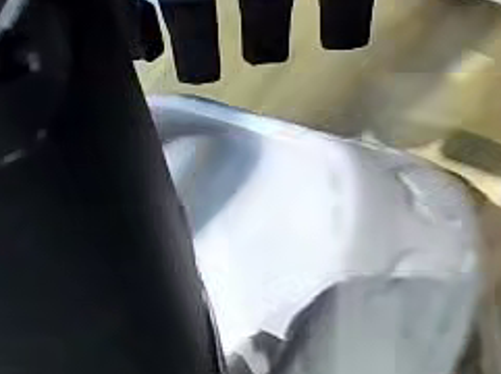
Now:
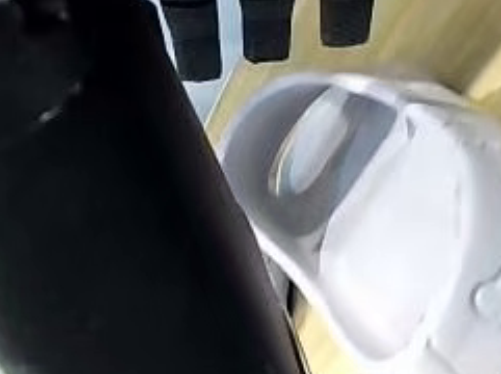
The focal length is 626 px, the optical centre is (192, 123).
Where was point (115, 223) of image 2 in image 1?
on the gripper
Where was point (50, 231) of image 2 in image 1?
on the gripper
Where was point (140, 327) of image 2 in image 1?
on the gripper
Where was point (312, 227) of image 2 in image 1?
hidden
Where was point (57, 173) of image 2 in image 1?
on the gripper
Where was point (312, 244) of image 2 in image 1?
out of view
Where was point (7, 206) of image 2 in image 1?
on the gripper
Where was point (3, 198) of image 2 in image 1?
on the gripper
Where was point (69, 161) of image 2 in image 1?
on the gripper
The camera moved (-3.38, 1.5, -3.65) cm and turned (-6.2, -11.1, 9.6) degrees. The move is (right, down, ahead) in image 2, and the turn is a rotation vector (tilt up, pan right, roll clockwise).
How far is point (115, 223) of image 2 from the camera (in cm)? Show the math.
Match in image 1: it moves with the camera, so can't triangulate
Estimated depth ≈ 6.5 cm
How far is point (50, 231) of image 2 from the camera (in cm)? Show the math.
Match in image 1: it moves with the camera, so can't triangulate
Estimated depth ≈ 6.3 cm
